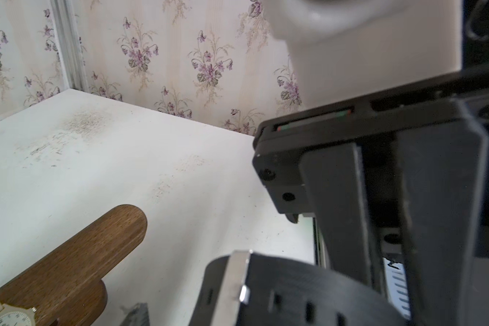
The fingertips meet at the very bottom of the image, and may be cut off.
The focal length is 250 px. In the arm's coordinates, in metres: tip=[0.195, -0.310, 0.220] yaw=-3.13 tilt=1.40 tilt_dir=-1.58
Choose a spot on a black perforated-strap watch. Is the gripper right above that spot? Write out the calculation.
Black perforated-strap watch: pixel (283, 314)
Where the gripper would land: (213, 313)
Error right in the image ≈ 0.013 m
Error up in the image ≈ -0.018 m
Image right, in the arm's axes = (cos(yaw), sin(yaw)) = (cos(-3.13), sin(-3.13)) = (-1.000, -0.012)
Image up, in the arm's axes = (-sin(yaw), cos(yaw)) = (0.012, -1.000)
Move = error right × image right + error up × image up = 0.013 × (-1.000, -0.012) + (-0.018) × (0.012, -1.000) = (-0.013, 0.018) m
Goal = tip + move = (0.195, -0.310) + (-0.013, 0.018) = (0.182, -0.292) m
Distance to move = √((-0.013)² + 0.018²) = 0.022 m
Lined up (within 0.02 m)? 0.022 ≥ 0.02, so no
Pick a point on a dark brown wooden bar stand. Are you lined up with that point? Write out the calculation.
Dark brown wooden bar stand: pixel (78, 262)
Where the gripper would land: (213, 313)
Error right in the image ≈ -0.123 m
Error up in the image ≈ 0.101 m
Image right, in the arm's axes = (cos(yaw), sin(yaw)) = (cos(-3.13), sin(-3.13)) = (-1.000, -0.012)
Image up, in the arm's axes = (-sin(yaw), cos(yaw)) = (0.012, -1.000)
Move = error right × image right + error up × image up = -0.123 × (-1.000, -0.012) + 0.101 × (0.012, -1.000) = (0.124, -0.100) m
Goal = tip + move = (0.195, -0.310) + (0.124, -0.100) = (0.319, -0.410) m
Distance to move = √(0.124² + (-0.100)²) = 0.159 m
Lined up (within 0.02 m)? 0.159 ≥ 0.02, so no
